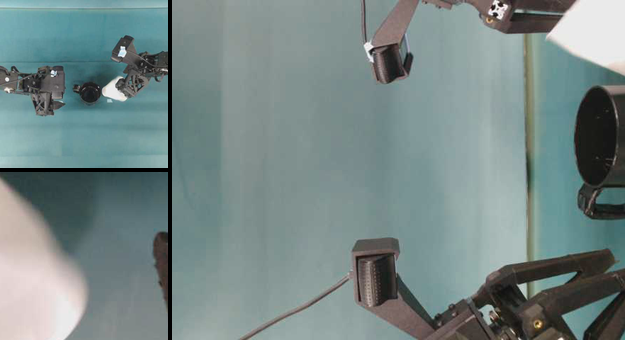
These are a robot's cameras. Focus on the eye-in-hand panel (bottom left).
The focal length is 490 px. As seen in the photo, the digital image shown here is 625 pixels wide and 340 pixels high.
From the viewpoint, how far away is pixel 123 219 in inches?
8.34

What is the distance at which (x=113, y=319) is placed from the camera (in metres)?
0.22

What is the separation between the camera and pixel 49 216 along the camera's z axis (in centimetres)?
21.1

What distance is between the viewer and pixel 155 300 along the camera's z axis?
22.1 cm

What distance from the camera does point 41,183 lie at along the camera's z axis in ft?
0.68

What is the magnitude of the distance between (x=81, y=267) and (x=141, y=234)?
30mm

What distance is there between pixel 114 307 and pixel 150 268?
0.077ft

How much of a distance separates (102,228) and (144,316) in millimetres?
45

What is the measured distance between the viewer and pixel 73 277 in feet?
0.71

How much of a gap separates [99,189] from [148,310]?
0.192ft

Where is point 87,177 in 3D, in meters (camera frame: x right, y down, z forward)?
(0.002, -0.033, 0.207)

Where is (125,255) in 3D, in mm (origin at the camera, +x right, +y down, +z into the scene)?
(18, 0, 215)

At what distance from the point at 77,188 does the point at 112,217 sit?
0.063ft

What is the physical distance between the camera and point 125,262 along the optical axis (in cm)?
21.6

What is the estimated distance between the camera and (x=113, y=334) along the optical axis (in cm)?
22.4

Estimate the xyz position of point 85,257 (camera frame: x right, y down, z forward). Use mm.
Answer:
(1, 1, 215)

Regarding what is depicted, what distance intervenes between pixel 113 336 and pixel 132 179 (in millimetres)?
71

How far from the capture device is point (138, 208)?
0.691ft
